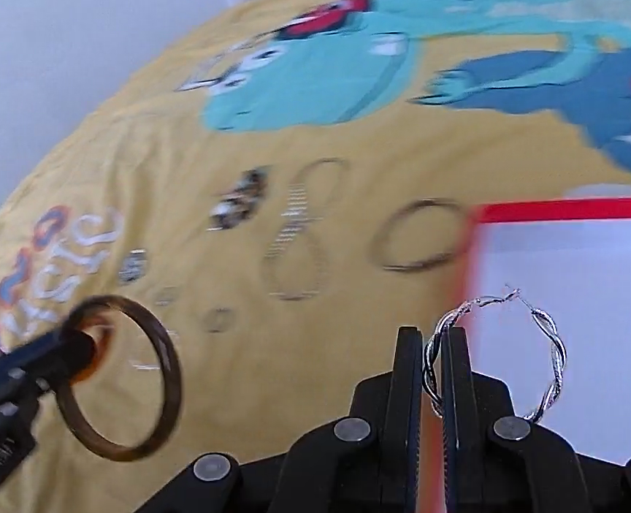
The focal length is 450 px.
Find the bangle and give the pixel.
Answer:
(156,385)

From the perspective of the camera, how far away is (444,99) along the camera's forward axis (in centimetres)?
40.8

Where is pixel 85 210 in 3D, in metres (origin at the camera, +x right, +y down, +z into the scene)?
(-0.318, -0.055, 0.554)

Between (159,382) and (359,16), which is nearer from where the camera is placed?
(159,382)

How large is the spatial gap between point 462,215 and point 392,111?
170mm

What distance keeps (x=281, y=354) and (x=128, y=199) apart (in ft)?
1.097

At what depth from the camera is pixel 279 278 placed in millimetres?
337

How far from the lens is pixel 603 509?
0.179ft

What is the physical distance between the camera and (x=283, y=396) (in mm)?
266

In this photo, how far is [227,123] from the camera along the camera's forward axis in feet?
1.815

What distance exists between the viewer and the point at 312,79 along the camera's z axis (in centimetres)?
55.3

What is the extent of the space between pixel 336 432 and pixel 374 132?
1.209 ft

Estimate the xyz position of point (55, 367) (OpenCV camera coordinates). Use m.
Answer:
(-0.118, 0.049, 0.172)

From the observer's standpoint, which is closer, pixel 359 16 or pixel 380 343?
pixel 380 343

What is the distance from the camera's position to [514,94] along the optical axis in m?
0.369

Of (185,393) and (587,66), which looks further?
(587,66)

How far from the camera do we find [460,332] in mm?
114

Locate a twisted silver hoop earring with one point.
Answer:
[548,356]

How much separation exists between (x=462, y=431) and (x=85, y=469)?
1.022 ft
